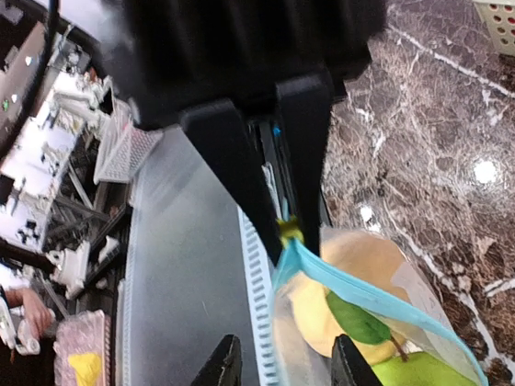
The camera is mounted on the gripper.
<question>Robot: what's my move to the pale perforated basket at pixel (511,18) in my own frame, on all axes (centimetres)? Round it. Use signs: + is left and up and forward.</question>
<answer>-19, 14, 18</answer>
